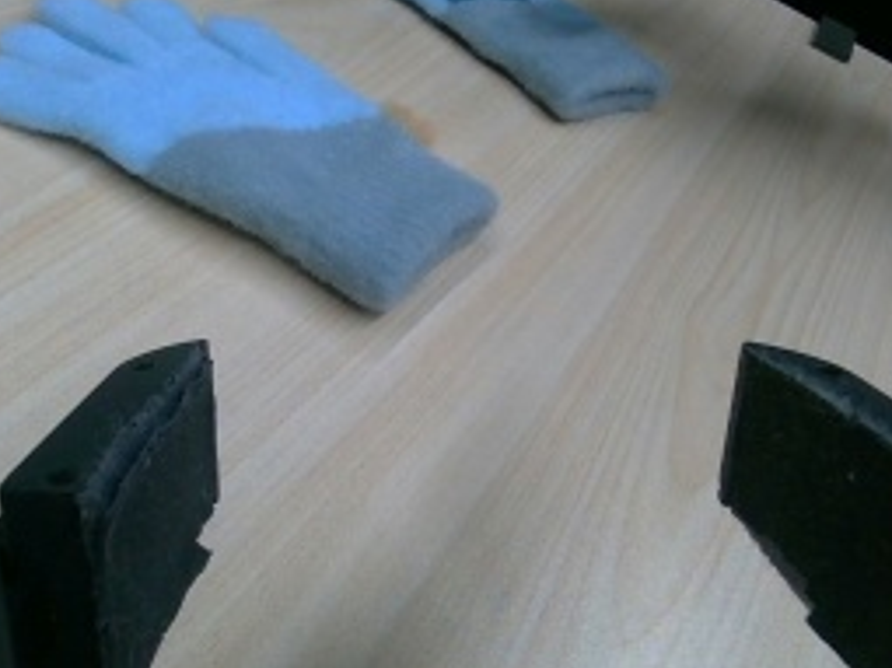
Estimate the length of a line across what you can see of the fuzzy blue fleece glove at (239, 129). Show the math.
Actual span ≈ 13.3 cm
Edge pixels: (28, 23), (463, 241)
Span in pixels = √((463 − 28)² + (241 − 23)²) = 487 px
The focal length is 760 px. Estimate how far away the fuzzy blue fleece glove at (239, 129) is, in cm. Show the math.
Distance from the camera = focal length × actual span / span in pixels = 760 × 13.3 / 487 = 20.8 cm
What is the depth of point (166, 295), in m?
0.166
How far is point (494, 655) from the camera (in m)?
0.135
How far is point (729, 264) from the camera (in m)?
0.234
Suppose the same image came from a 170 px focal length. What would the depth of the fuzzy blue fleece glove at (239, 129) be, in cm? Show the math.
Distance from the camera = focal length × actual span / span in pixels = 170 × 13.3 / 487 = 4.6 cm
